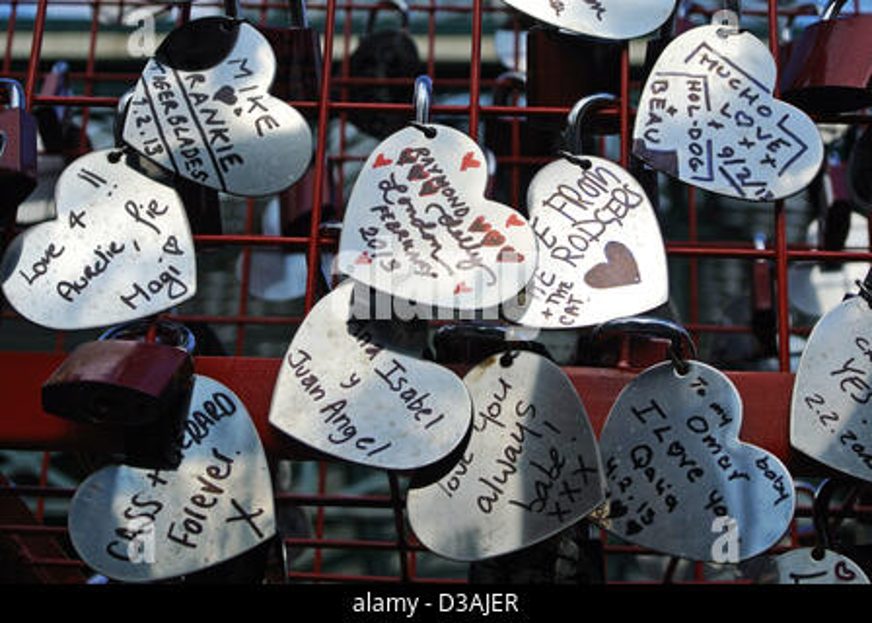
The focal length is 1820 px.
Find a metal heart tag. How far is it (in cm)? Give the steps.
Location: (180, 499)
Edge pixels: (88, 565), (259, 442)
Span in pixels = √((259 − 88)² + (565 − 442)²) = 211 px
Real span ≈ 6.1 cm
Distance from the camera = focal length × real span / span in pixels = 1820 × 6.1 / 211 = 52.6 cm
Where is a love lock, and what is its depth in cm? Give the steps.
Location: (129, 390)
Edge pixels: (53, 372), (185, 403)
Span in pixels = √((185 − 53)² + (403 − 372)²) = 136 px
Real span ≈ 3.9 cm
Distance from the camera = focal length × real span / span in pixels = 1820 × 3.9 / 136 = 52.2 cm
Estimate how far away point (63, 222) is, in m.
0.549
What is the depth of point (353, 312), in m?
0.536
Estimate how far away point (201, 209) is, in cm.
59.2
